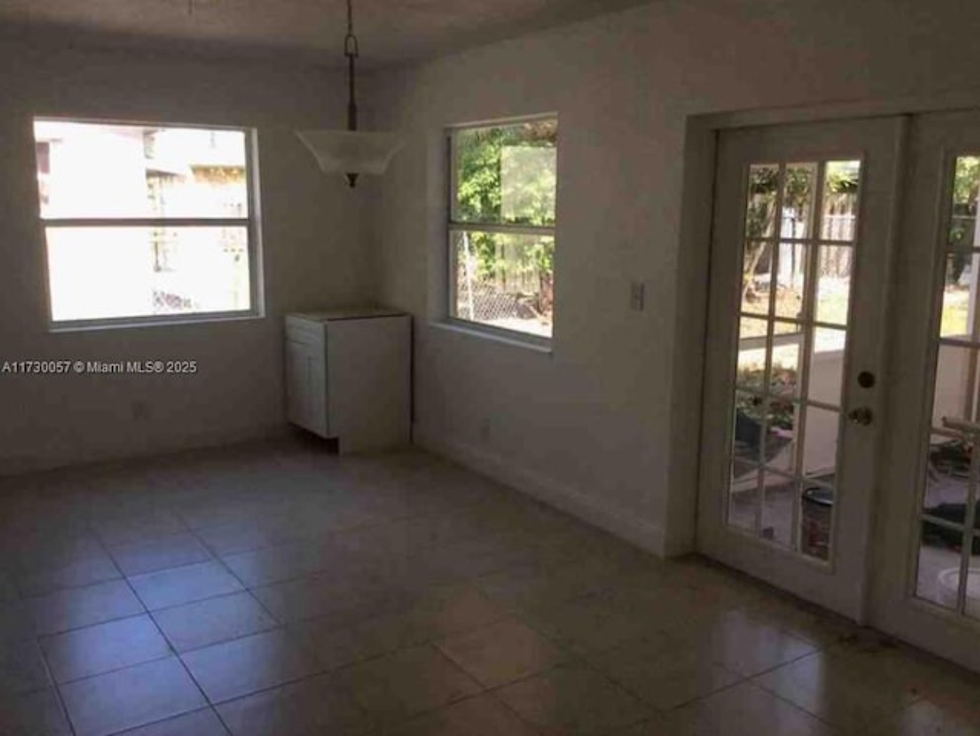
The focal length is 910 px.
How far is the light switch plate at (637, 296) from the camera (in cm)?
398.0
